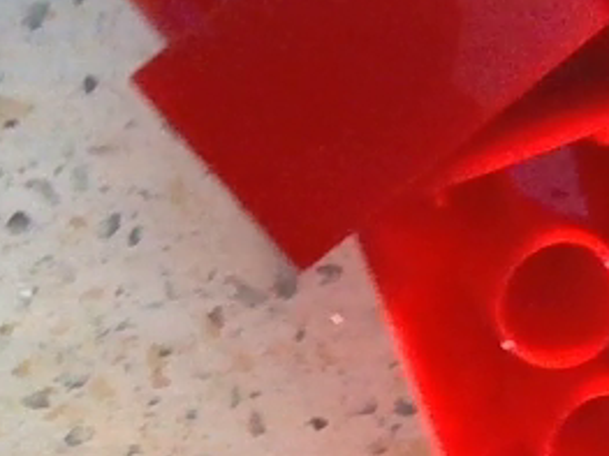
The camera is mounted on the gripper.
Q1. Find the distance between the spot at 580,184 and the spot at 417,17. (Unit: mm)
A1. 32

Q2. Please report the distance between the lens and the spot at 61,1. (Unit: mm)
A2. 94

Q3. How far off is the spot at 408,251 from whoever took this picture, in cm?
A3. 8.4

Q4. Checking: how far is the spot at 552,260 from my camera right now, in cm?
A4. 8.2

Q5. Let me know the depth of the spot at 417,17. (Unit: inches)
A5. 2.5

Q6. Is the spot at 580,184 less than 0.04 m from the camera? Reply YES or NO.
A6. NO

